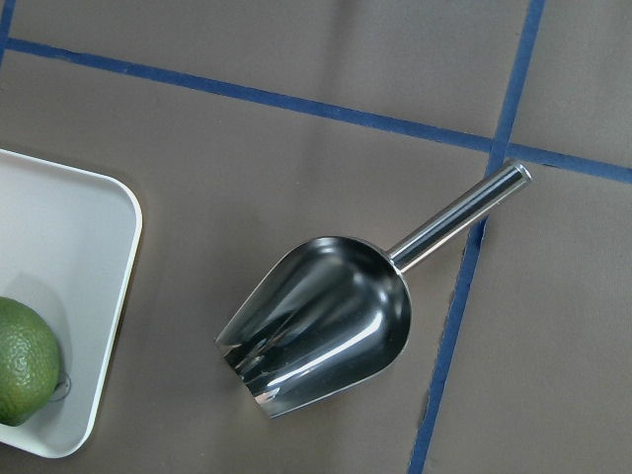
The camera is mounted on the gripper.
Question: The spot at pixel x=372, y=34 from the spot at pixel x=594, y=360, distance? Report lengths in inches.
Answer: 10.9

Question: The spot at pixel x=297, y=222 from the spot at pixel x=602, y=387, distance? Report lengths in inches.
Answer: 9.5

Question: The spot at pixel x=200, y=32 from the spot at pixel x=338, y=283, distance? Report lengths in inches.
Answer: 8.6

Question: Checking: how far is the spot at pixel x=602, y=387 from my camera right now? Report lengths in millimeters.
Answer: 312

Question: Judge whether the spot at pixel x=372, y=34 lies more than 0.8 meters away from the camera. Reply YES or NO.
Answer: NO

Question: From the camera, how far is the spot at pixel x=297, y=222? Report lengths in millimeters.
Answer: 339

